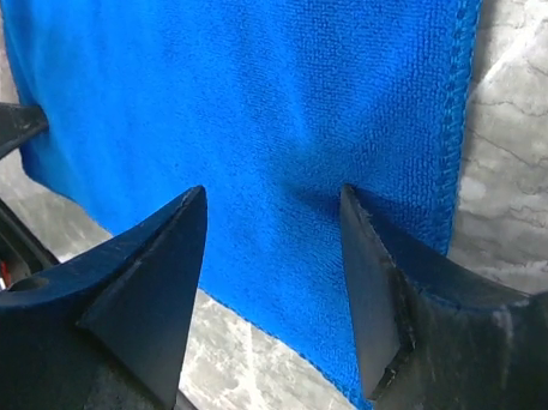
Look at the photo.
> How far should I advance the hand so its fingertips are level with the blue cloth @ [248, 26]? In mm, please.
43 mm.
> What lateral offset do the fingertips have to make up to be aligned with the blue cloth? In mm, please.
Left by 8 mm.
